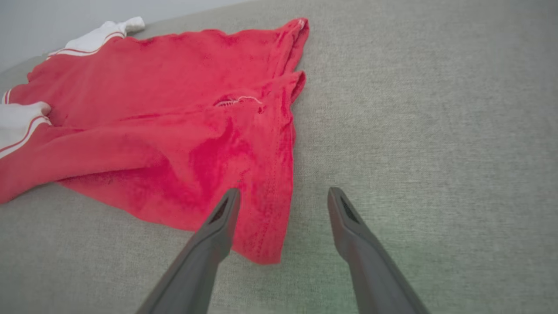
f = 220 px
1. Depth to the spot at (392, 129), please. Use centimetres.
about 16 centimetres
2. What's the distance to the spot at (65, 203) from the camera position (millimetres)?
about 194 millimetres
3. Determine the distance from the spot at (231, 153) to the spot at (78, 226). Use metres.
about 0.15 metres
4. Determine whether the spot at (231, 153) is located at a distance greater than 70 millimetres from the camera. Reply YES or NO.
YES
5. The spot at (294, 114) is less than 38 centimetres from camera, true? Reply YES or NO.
YES
